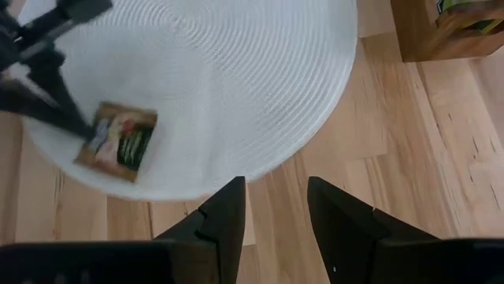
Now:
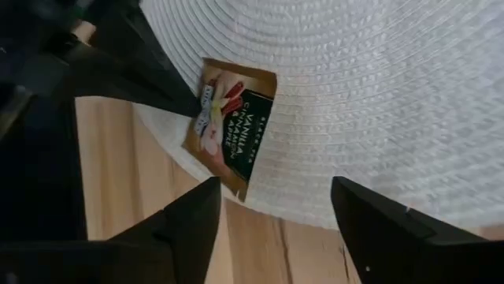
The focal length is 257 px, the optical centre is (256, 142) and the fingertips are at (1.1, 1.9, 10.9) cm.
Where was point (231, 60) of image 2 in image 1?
[122, 104]
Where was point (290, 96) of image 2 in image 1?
[163, 125]
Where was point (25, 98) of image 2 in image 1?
out of view
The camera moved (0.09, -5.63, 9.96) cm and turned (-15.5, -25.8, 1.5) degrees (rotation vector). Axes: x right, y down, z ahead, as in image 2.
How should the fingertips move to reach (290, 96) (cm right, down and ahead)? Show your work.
Match in image 1: (163, 125)
Lens distortion: small
With the camera's turn undone = (163, 125) rotated by (15.5, 25.8, -1.5) degrees = (280, 55)
Disparity in y = 55 − 96 = -41 px
Pixels from centre = 55 − 142 = -87 px
Depth = (focal length × move down − pixels from centre × move ahead) ÷ disparity = (257 × (-5.63) − (-87) × 9.96) ÷ (-41) = (-1446.91 − (-866.52)) ÷ (-41) = -580.39 ÷ (-41) = 14.2 cm
Right of the camera = (x − centre x) × depth ÷ focal length = (290 − 256) × 14.2 ÷ 257 = 1.9 cm
Down from the camera = (y − centre y) × depth ÷ focal length = (96 − 142) × 14.2 ÷ 257 = -2.5 cm
Offset = (right, down, depth) − fingertips = (1.9, -2.5, 14.2) − (1.1, 1.9, 10.9) = (0.8, -4.4, 3.3) cm
Between the fingers? no
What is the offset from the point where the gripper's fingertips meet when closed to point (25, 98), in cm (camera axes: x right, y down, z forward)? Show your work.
Match in image 1: out of view, so can't triangulate
Depth ≈ 14.3 cm
Right of the camera ≈ -13.0 cm
Down from the camera ≈ -2.5 cm
Offset = (right, down, depth) − fingertips = (-13.0, -2.5, 14.3) − (1.1, 1.9, 10.9) = (-14.1, -4.4, 3.4) cm
Between the fingers? no
